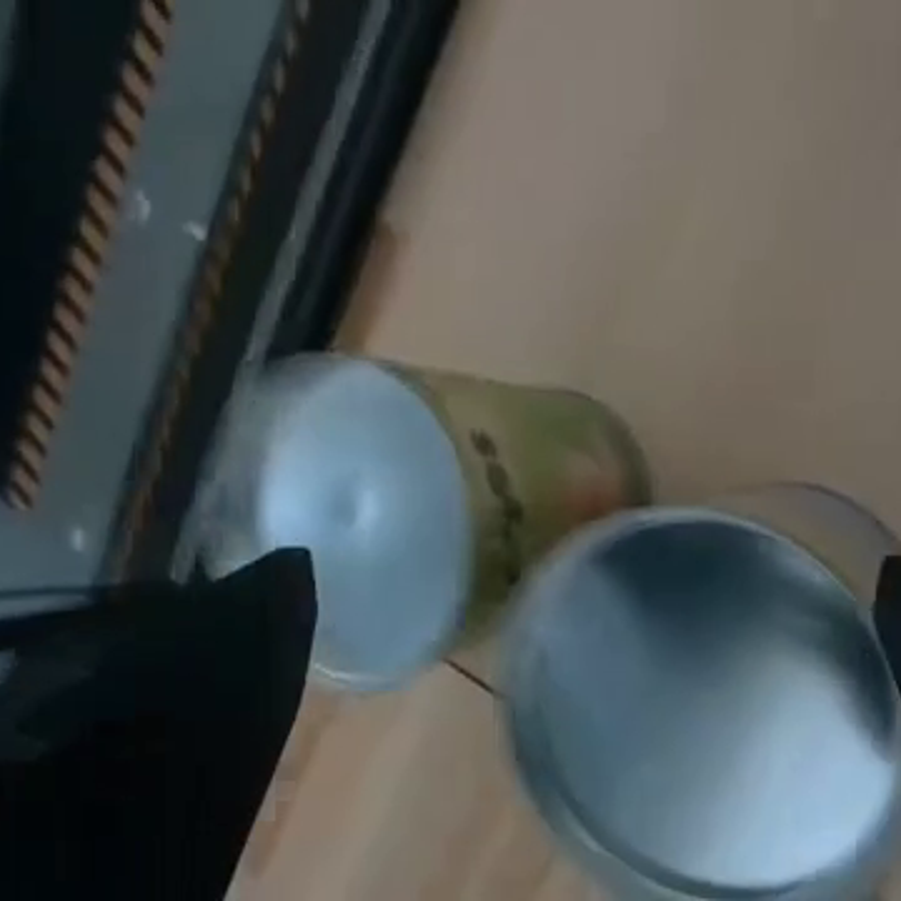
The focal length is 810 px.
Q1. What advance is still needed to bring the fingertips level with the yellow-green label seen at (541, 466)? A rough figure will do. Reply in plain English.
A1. To be level with the yellow-green label seen at (541, 466), the gripper must still advance 0.06 meters.

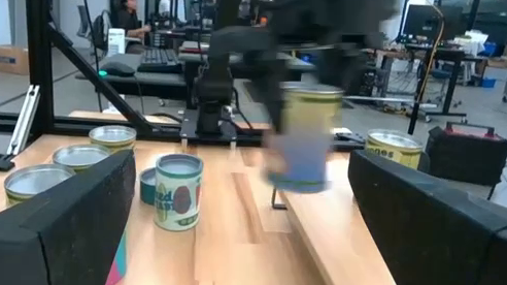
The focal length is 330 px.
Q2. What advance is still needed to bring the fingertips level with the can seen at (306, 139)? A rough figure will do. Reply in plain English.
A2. To be level with the can seen at (306, 139), the gripper must still advance 0.18 meters.

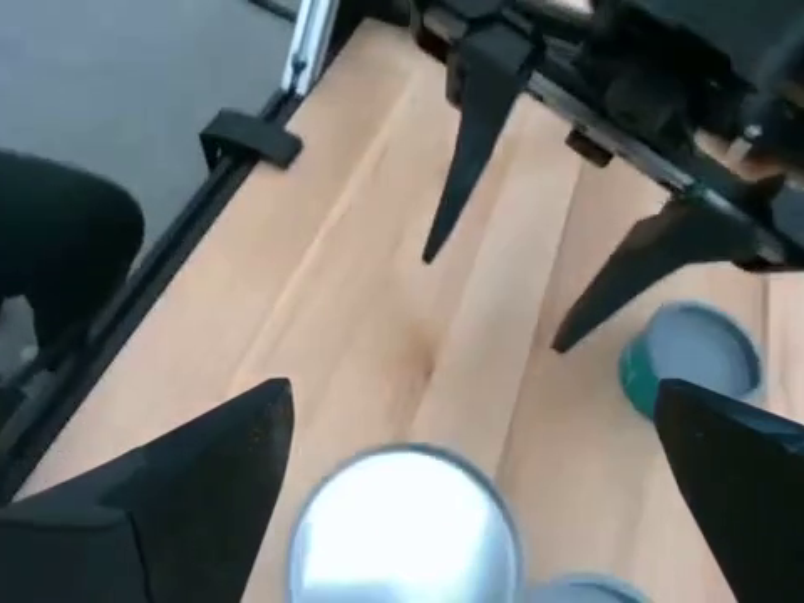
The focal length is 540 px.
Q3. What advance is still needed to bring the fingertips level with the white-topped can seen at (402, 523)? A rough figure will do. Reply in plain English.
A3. To be level with the white-topped can seen at (402, 523), the gripper must still advance 0.03 meters.

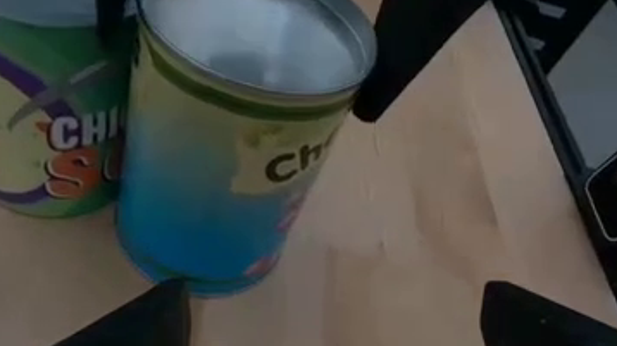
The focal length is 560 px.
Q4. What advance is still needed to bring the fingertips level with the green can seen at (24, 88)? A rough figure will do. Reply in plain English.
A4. To be level with the green can seen at (24, 88), the gripper must still advance 0.07 meters.

